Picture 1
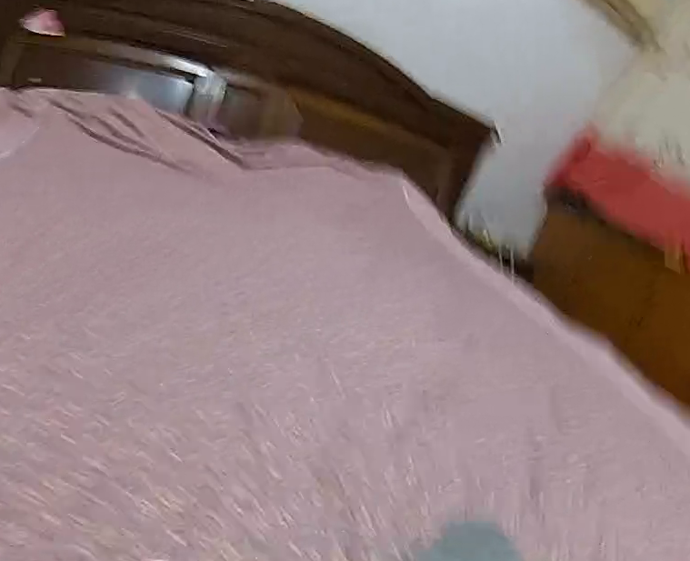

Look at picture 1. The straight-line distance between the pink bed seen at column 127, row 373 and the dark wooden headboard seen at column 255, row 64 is 80 in.
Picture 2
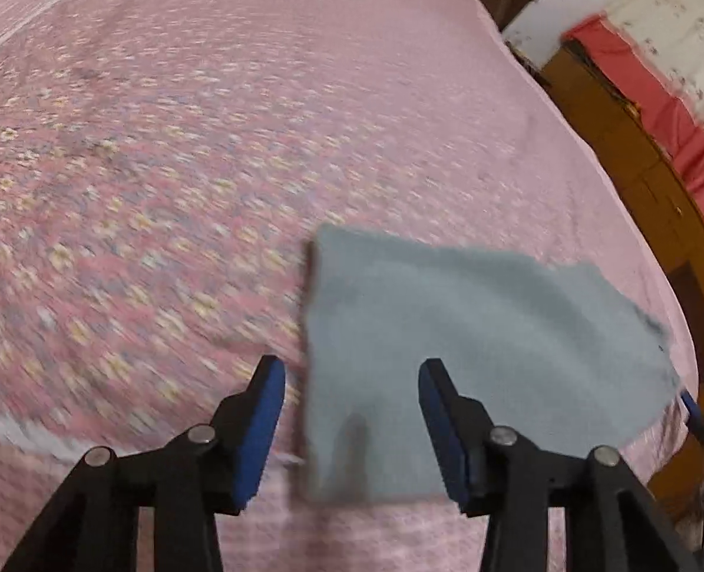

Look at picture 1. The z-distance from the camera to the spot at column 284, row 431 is 16 in.
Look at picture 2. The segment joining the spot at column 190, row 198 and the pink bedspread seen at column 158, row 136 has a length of 2 in.
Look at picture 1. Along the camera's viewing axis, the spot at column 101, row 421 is 14 in out.
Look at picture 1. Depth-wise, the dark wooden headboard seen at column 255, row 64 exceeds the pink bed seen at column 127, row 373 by 70 in.
